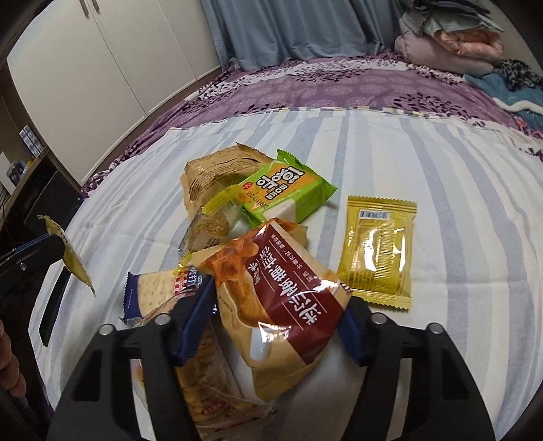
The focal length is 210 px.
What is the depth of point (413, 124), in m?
0.240
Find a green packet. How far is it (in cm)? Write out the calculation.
Location: (285, 190)
Edge pixels: (248, 223), (310, 168)
Apparent size = √((310 - 248)² + (223 - 168)²) = 83 px
Physical size ≈ 6.8 cm
Distance = focal length × physical size / apparent size = 210 × 6.8 / 83 = 17.2 cm
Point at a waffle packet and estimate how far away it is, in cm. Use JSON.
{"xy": [377, 244], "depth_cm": 12.1}
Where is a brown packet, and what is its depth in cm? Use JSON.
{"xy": [208, 175], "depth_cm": 18.7}
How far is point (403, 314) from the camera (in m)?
0.099
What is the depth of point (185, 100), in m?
0.904
